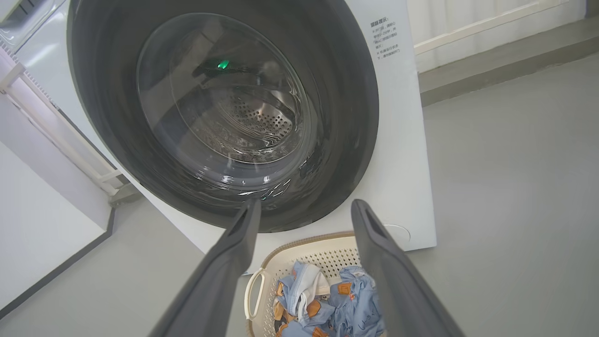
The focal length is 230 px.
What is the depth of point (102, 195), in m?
1.79
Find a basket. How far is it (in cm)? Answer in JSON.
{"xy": [327, 251], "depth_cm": 55.6}
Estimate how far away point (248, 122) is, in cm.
44.2
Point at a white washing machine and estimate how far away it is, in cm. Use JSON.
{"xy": [242, 99], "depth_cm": 41.1}
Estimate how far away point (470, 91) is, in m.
1.02
